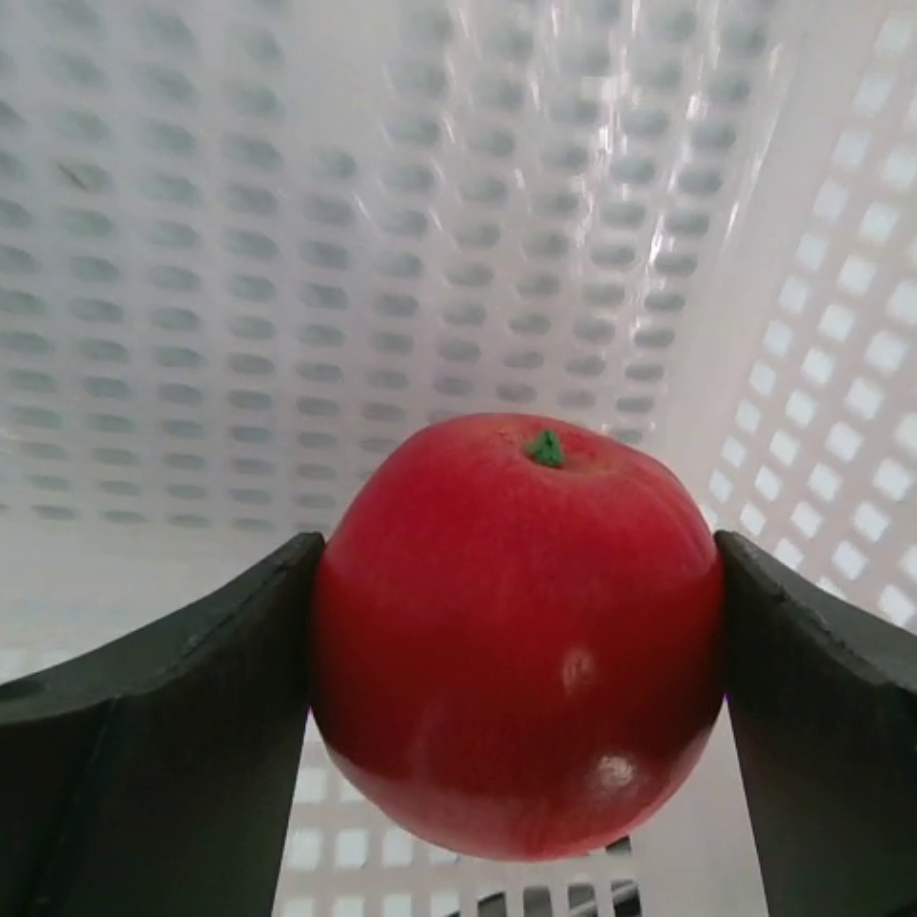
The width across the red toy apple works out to 6.6 centimetres.
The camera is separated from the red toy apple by 10.4 centimetres.
